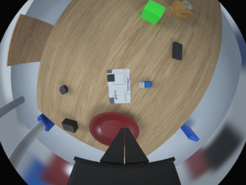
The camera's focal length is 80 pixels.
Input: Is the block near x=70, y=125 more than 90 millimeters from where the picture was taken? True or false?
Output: True
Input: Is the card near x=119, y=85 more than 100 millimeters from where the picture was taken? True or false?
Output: True
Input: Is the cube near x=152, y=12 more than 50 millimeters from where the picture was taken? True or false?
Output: True
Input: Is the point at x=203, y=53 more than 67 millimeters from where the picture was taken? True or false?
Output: True
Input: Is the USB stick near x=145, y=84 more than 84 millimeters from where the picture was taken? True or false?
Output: True
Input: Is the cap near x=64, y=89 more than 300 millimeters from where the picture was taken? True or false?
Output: False
